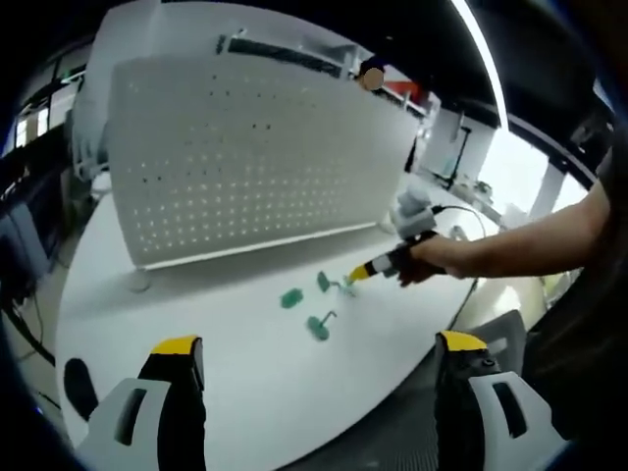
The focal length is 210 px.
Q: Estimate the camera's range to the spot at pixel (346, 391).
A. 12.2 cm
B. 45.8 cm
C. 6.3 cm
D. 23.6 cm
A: D.
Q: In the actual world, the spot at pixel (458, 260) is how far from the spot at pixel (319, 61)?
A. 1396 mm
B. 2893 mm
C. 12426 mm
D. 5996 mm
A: B.
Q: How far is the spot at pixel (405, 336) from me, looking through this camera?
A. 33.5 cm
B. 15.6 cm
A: A.
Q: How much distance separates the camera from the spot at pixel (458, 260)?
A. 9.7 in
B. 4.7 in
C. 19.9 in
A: A.
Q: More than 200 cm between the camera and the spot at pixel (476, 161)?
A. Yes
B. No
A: A.
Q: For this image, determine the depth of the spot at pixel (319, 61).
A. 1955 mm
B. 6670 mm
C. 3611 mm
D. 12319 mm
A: A.
